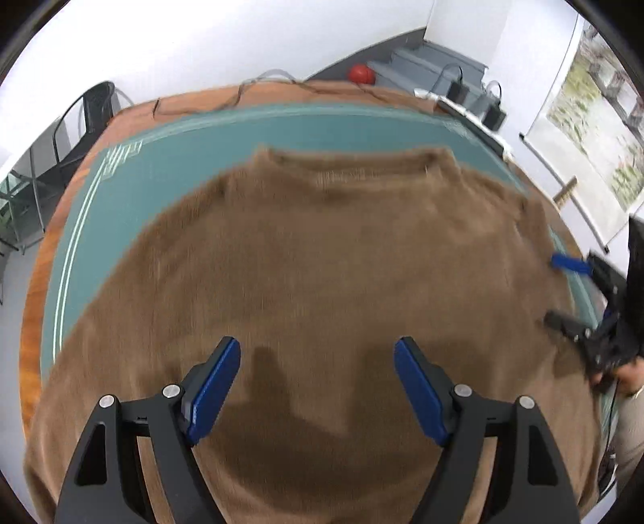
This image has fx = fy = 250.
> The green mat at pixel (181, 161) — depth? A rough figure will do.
about 9 in
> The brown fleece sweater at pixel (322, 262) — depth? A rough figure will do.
about 7 in
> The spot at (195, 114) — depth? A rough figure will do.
about 12 in
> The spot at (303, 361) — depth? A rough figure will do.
about 6 in
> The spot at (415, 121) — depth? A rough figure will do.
about 15 in
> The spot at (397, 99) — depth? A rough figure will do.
about 17 in
